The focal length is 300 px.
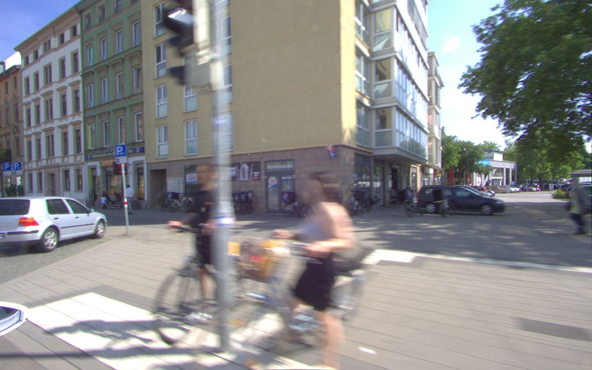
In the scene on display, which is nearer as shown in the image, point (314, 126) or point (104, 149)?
point (314, 126)

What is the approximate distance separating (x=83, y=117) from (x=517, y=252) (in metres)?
32.8

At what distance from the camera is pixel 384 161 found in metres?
20.3

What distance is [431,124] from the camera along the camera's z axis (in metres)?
31.4

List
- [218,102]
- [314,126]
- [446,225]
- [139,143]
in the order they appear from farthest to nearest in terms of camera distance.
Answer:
[139,143]
[314,126]
[446,225]
[218,102]

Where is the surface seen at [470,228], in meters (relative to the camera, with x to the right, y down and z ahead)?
(5.84, 1.20, 10.17)

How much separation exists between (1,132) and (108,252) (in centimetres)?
4643

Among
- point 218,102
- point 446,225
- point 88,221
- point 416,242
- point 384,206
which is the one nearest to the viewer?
point 218,102

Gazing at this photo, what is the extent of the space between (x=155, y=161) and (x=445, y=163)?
4671 cm

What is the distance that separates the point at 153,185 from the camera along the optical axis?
22.3 metres

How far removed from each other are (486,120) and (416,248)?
16.9 m

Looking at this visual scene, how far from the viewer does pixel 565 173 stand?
77.0 m

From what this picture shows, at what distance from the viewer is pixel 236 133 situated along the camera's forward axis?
56.7 ft

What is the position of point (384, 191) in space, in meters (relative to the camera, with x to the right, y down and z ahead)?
(5.91, 0.07, 20.28)

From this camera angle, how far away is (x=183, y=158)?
1999cm

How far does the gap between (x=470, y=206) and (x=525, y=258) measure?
32.9 feet

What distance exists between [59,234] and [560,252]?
1244 centimetres

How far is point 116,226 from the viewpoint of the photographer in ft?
43.5

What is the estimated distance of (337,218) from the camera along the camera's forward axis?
2.24 meters

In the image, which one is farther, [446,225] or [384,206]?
[384,206]

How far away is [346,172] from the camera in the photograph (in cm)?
1466

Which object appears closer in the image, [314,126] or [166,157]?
[314,126]

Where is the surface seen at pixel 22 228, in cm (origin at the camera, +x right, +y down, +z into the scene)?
(-662, 87, 732)
